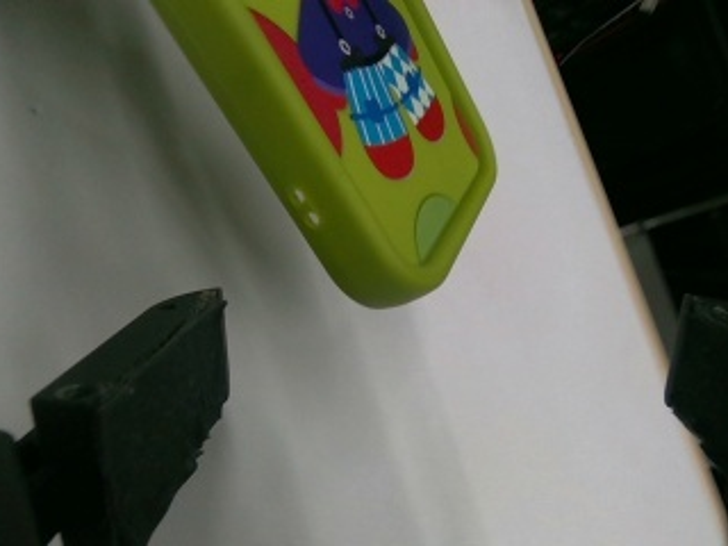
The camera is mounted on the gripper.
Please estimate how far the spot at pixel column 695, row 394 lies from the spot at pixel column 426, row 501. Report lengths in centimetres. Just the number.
12.3
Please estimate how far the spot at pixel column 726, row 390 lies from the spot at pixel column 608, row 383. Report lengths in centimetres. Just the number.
28.8
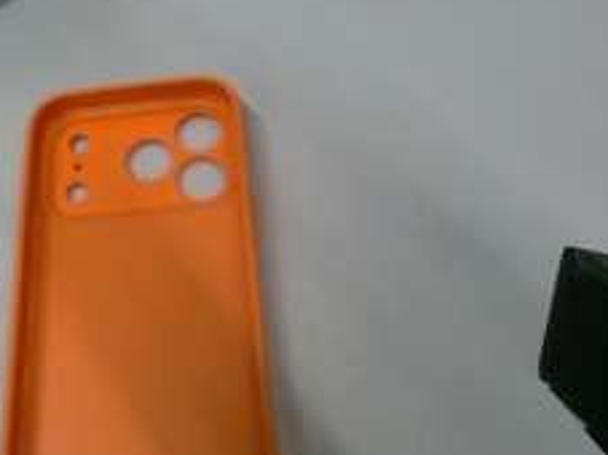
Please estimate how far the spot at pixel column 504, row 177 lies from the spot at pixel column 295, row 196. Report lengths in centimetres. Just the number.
6.9
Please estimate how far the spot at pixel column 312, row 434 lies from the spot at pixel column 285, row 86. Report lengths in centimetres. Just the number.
12.3
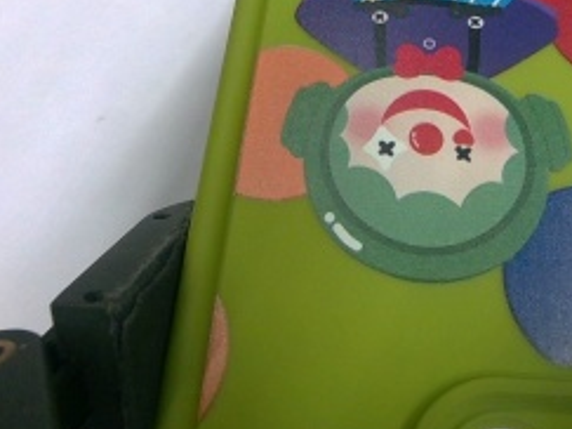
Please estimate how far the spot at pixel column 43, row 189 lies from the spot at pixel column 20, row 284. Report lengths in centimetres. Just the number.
3.0
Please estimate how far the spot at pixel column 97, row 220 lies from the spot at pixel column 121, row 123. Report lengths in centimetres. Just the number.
3.4
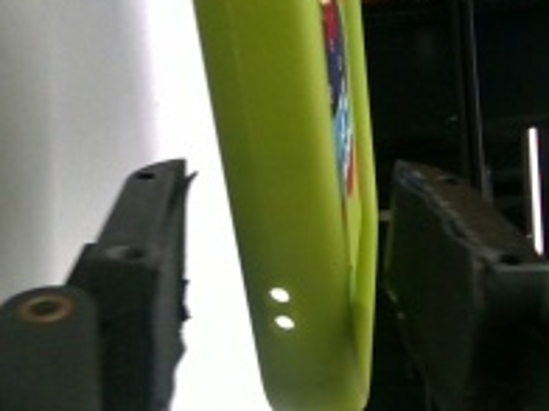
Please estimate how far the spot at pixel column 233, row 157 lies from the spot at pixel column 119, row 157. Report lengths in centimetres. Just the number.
11.6
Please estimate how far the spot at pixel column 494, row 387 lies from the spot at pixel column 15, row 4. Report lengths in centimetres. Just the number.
13.6
